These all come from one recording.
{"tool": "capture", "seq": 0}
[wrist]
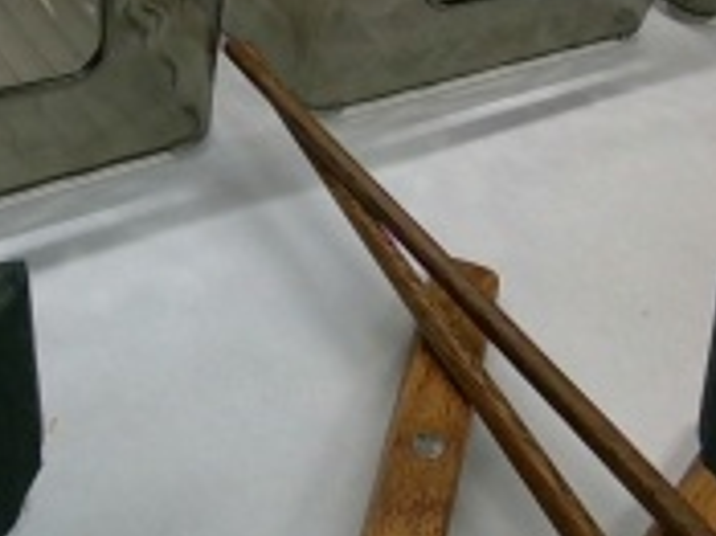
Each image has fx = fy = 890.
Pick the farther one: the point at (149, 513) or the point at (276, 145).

point at (276, 145)

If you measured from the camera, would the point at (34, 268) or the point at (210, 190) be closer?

point at (34, 268)

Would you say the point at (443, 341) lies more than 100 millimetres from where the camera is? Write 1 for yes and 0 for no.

1

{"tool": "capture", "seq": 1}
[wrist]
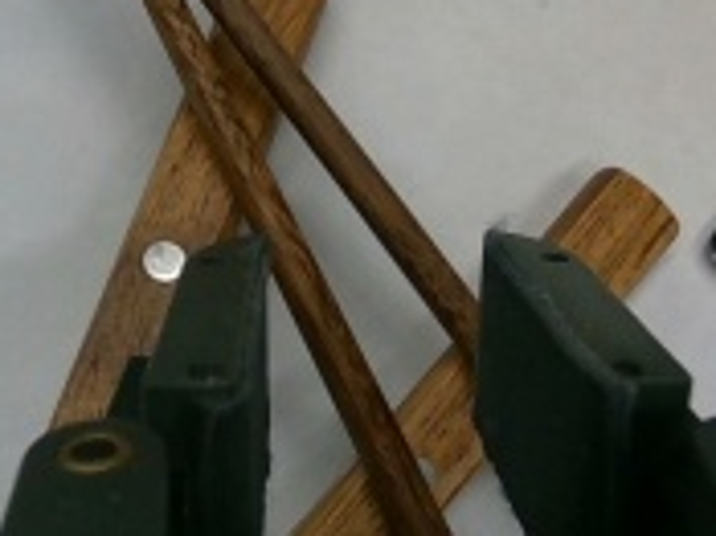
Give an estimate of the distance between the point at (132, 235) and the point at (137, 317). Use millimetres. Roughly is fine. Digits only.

15

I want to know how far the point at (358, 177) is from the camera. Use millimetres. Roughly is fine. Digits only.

139

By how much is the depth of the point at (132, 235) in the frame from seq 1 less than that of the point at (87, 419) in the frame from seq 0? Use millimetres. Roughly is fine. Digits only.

53

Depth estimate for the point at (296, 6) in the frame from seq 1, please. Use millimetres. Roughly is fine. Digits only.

147

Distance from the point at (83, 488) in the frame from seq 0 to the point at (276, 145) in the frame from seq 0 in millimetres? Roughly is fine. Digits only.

115

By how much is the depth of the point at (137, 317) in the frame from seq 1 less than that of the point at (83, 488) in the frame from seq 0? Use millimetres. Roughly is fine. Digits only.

53

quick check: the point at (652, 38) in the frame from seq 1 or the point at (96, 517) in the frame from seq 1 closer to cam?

point at (96, 517) in the frame from seq 1

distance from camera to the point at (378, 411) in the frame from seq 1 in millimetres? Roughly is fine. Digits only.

132

